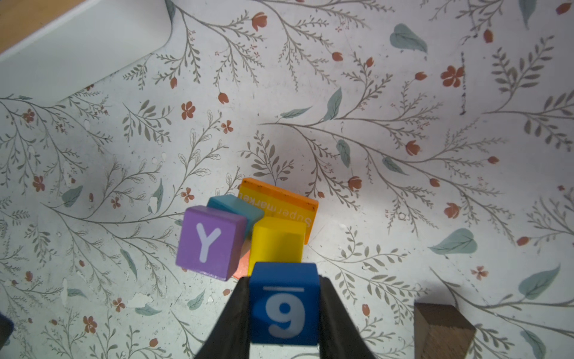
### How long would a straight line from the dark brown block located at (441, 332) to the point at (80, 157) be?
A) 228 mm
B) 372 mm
B

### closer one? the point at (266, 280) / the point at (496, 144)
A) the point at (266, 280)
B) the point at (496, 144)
A

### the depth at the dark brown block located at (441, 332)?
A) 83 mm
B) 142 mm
B

